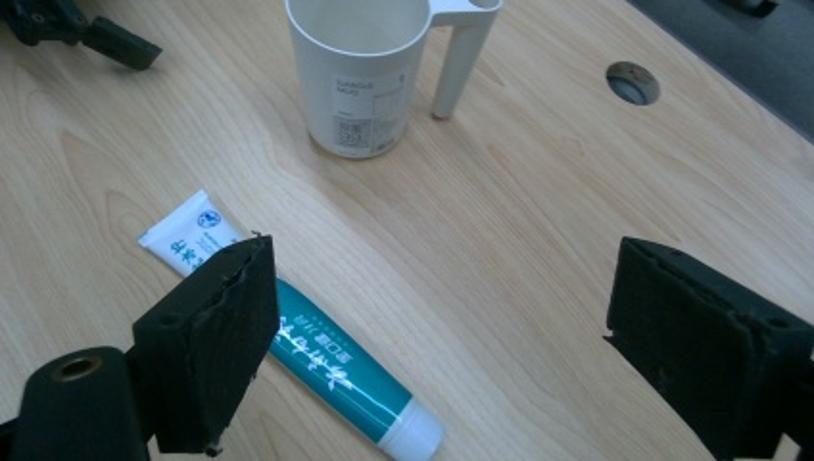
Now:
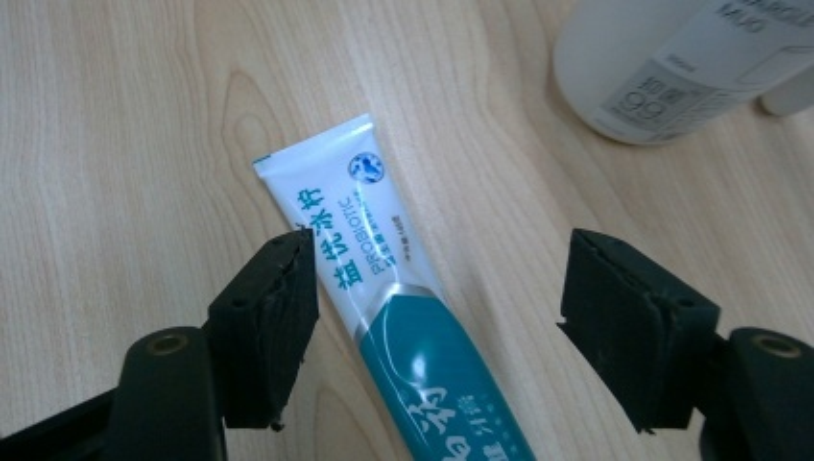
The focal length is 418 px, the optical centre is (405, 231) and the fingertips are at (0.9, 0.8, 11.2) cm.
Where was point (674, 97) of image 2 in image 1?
[357, 128]
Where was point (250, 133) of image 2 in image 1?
[130, 225]
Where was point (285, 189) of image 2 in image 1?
[162, 247]
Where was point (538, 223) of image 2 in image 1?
[327, 219]
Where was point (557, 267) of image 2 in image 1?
[354, 246]
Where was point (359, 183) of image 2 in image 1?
[207, 228]
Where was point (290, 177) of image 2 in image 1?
[164, 240]
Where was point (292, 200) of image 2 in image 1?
[168, 251]
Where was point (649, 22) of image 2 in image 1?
[321, 99]
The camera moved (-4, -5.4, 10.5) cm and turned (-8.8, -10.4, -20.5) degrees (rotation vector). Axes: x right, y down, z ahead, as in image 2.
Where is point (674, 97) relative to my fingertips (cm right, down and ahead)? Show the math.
In image 1: (357, 128)
Lens distortion: small
With the camera's turn undone = (357, 128) rotated by (8.8, 10.4, 20.5) degrees = (484, 60)
Disparity in x = 484 - 674 = -190 px
Pixels from centre = 484 - 405 = 79 px
Depth = (focal length * move right - pixels from centre * move ahead) / disparity = (418 * (-4) - 79 * 10.5) / (-190) = (-1672 - 829.5) / (-190) = -2501.5 / (-190) = 13.2 cm
Right of the camera = (x - centre x) * depth / focal length = (674 - 405) * 13.2 / 418 = 8.5 cm
Down from the camera = (y - centre y) * depth / focal length = (97 - 231) * 13.2 / 418 = -4.2 cm
From the fingertips = (right, down, depth) - fingertips = (8.5, -4.2, 13.2) - (0.9, 0.8, 11.2) = (7.6, -5.0, 2.0) cm
Would the fingertips close on that exact spot? no
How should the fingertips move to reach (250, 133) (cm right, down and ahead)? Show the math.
In image 1: (130, 225)
Lens distortion: small
With the camera's turn undone = (130, 225) rotated by (8.8, 10.4, 20.5) degrees = (249, 87)
Disparity in y = 87 - 133 = -46 px
Pixels from centre = 87 - 231 = -144 px
Depth = (focal length * move down - pixels from centre * move ahead) / disparity = (418 * (-5.4) - (-144) * 10.5) / (-46) = (-2257.2 - (-1512)) / (-46) = -745.2 / (-46) = 16.2 cm
Right of the camera = (x - centre x) * depth / focal length = (250 - 405) * 16.2 / 418 = -6.0 cm
Down from the camera = (y - centre y) * depth / focal length = (133 - 231) * 16.2 / 418 = -3.8 cm
From the fingertips = (right, down, depth) - fingertips = (-6.0, -3.8, 16.2) - (0.9, 0.8, 11.2) = (-6.9, -4.6, 5.0) cm
Would the fingertips close on that exact spot? no
